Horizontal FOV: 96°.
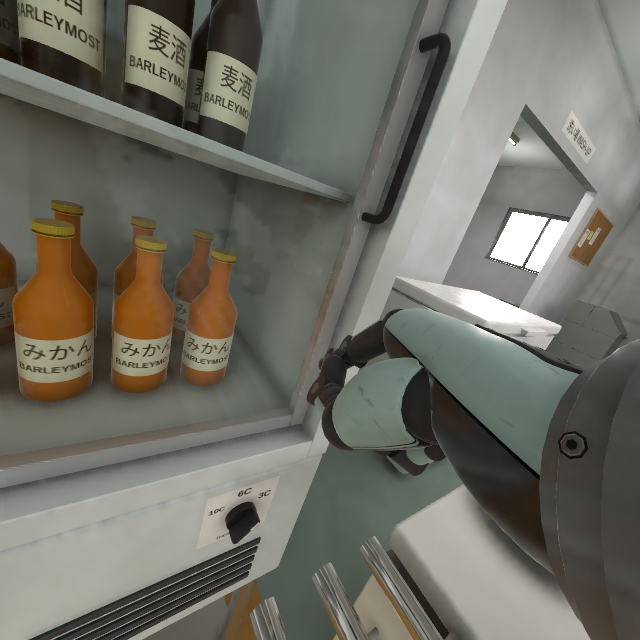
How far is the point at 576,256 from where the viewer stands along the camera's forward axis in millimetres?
3750

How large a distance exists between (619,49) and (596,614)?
3.797 metres

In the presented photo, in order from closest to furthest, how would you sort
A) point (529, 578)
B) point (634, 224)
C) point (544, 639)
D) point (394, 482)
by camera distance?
point (544, 639) < point (529, 578) < point (394, 482) < point (634, 224)

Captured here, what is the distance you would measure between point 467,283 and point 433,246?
4512 mm

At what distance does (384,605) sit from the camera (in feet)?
1.138

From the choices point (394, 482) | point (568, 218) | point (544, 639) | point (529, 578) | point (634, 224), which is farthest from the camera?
point (568, 218)

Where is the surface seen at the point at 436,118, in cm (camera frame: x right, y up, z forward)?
(10.6, 18.4, 26.3)

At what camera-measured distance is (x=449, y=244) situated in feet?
7.436

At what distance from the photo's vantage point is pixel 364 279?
0.328 m

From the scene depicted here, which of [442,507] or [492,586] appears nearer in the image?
[492,586]

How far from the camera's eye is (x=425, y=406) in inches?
3.17

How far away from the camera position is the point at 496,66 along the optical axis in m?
1.722

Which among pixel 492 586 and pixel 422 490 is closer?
pixel 492 586

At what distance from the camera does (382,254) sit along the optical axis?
0.308 metres

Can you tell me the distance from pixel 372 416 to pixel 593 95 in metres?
3.691

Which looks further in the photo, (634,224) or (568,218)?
(568,218)

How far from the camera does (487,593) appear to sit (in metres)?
0.287

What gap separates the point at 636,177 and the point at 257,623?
5663 mm

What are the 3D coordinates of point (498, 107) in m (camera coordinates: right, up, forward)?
(1.163, 1.385, 1.880)

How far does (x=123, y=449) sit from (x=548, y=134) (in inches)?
129.58

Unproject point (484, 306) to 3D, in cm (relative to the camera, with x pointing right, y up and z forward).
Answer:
(79.2, 6.5, 139.0)

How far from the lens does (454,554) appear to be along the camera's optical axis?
31.4 centimetres

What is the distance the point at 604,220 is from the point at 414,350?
17.229ft
